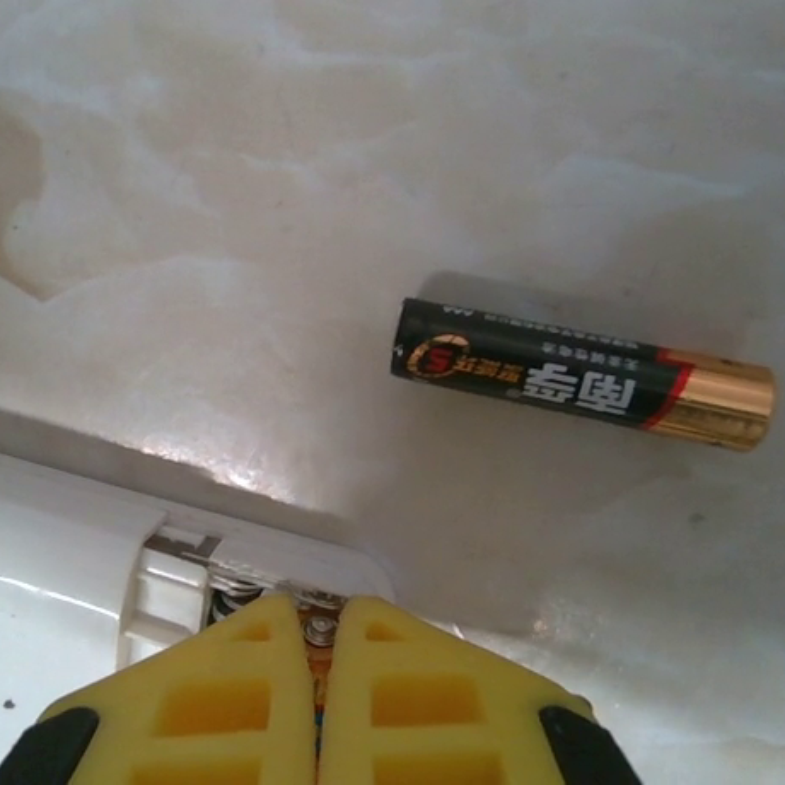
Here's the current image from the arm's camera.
If the camera were level and pointing due north, would the loose battery at pixel 587,372 be toward the west or east?
Options: east | west
east
Panning which way, left or right, would carry the loose battery at pixel 587,372 out of view before it ever reaches the centre?
Options: left | right
left
